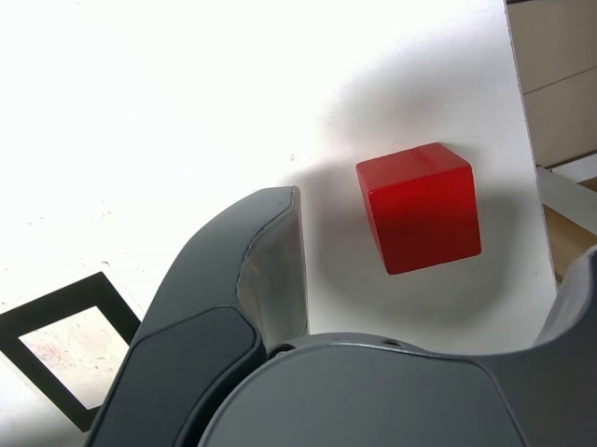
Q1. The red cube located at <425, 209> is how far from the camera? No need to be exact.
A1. 14 centimeters

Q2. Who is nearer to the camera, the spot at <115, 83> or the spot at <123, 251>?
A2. The spot at <115, 83>

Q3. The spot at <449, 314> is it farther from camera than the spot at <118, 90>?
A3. Yes

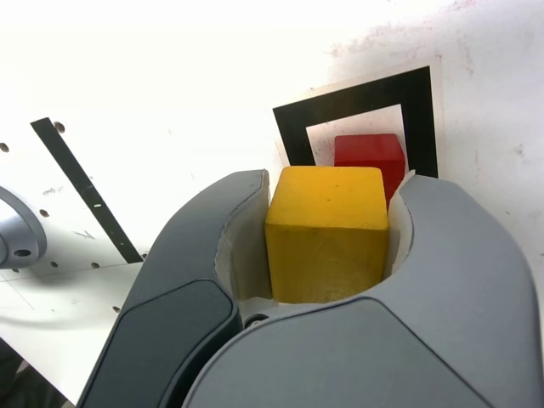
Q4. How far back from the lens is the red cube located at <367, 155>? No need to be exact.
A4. 19 centimeters

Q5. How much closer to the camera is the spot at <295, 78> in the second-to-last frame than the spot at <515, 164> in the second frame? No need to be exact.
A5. 5 centimeters

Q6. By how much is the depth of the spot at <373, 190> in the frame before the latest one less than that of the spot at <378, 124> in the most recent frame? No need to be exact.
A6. 8 centimeters

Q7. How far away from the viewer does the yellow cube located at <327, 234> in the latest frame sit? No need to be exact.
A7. 11 centimeters

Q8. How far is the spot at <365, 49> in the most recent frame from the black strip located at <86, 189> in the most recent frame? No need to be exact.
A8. 25 centimeters

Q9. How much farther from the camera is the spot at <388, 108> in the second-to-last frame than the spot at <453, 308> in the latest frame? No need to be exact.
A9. 11 centimeters

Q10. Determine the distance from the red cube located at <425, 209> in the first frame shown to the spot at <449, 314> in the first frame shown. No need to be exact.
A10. 10 centimeters

